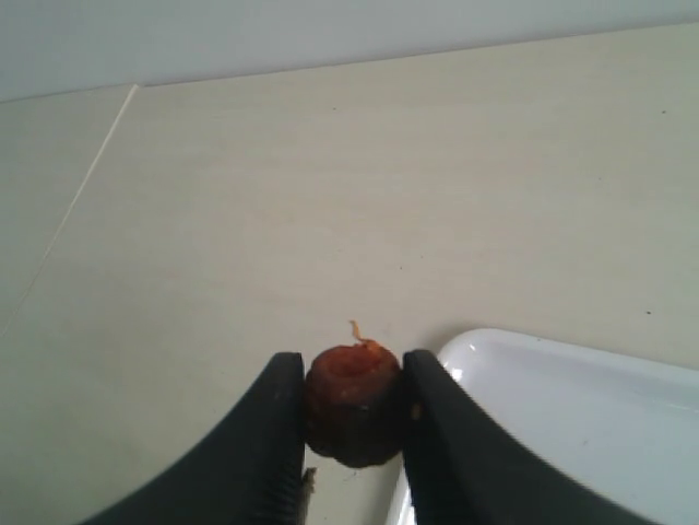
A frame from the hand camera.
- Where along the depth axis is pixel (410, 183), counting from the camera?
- It's 14.6 inches away.
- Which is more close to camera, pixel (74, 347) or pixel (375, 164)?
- Looks like pixel (375, 164).
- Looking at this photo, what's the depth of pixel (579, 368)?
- Approximately 10.2 inches.
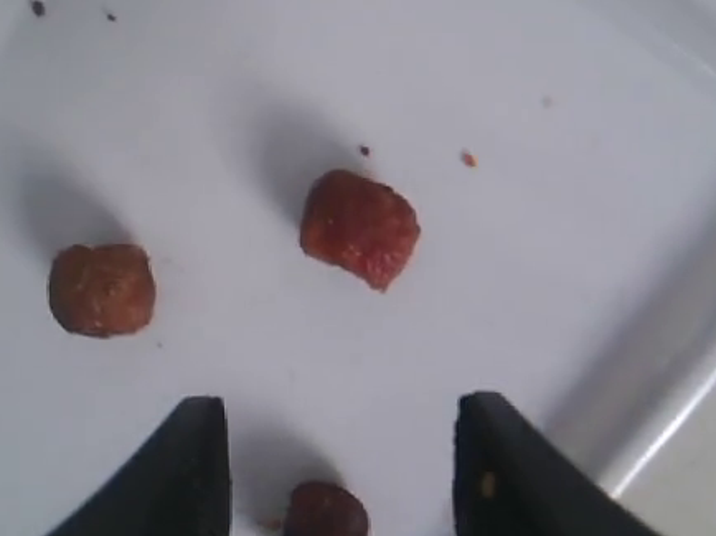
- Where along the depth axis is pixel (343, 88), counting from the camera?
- It's 7.4 inches away.
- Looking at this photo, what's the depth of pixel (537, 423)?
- Approximately 7.6 inches.
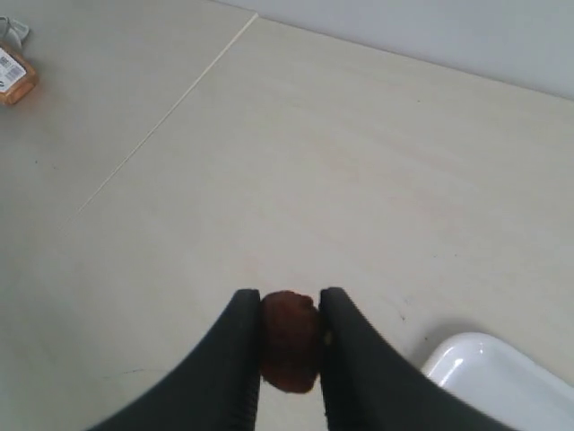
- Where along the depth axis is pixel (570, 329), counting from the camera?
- It's 11.4 inches away.
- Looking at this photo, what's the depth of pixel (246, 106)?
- Approximately 22.4 inches.
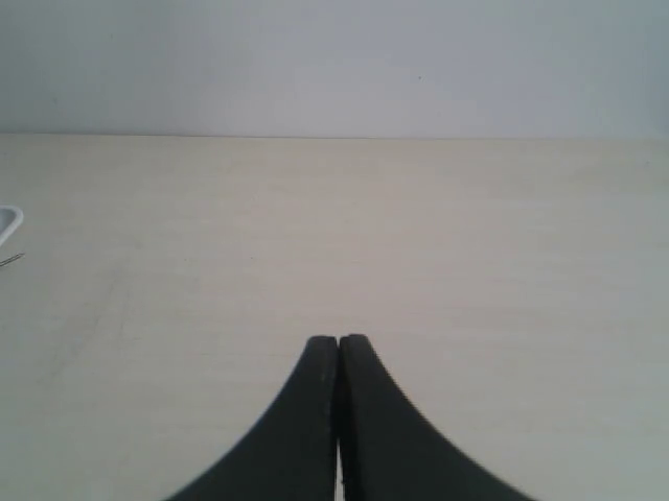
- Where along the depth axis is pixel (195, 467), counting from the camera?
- It's 11.6 inches away.
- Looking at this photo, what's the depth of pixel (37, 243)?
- Approximately 18.5 inches.
